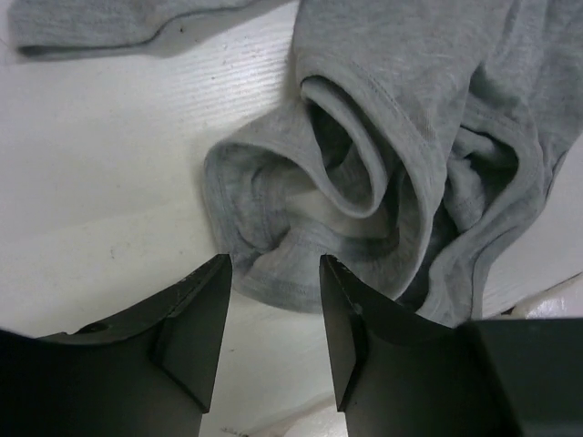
**Question:** What's the as-the-crow-flies distance from point (x=502, y=169) to point (x=301, y=151)? Measure in cm.
**Answer:** around 12.5 cm

**Question:** depth of point (x=502, y=169)
Measure in cm.
**Answer:** around 20.2 cm

**Question:** From point (x=125, y=112), how far is point (x=475, y=287)? Measure in cm.
**Answer:** around 21.6 cm

**Question:** the depth at point (x=475, y=287)? Measure in cm.
**Answer:** around 21.3 cm

**Question:** Camera distance of point (x=301, y=151)? Measure in cm.
**Answer:** around 15.8 cm

**Question:** Depth reading at point (x=507, y=57)? Measure in cm.
**Answer:** around 21.9 cm

